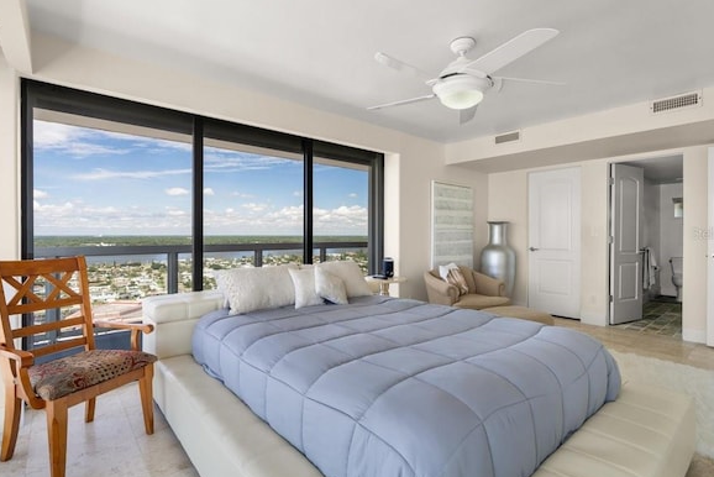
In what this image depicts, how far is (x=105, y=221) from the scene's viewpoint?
3156 mm

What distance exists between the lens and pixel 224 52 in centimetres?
267

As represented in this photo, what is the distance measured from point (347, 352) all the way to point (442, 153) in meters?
4.20

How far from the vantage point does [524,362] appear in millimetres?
1612

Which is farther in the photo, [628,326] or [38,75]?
[628,326]

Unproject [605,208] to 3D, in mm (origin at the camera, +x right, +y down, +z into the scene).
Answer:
(3305, -404, 4834)

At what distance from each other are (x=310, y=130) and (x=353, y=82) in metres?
0.87

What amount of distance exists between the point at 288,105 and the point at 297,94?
0.78 ft

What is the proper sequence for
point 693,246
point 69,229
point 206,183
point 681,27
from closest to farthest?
1. point 681,27
2. point 69,229
3. point 206,183
4. point 693,246

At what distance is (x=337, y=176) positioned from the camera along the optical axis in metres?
4.72

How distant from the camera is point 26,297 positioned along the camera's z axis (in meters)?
2.30

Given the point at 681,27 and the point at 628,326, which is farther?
the point at 628,326

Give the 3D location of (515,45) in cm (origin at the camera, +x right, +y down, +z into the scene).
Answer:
(83, -101, 188)

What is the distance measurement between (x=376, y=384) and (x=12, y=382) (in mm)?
1925

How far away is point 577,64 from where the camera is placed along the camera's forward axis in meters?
2.81

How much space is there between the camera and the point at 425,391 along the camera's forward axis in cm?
132

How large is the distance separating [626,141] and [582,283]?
2.02 metres

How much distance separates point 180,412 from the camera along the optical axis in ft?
6.52

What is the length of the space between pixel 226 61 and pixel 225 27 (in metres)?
0.49

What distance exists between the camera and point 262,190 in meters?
4.19

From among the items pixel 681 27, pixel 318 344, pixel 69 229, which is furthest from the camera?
pixel 69 229

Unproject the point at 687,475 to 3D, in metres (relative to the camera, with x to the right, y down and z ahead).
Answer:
(1.70, 1.21, 1.89)
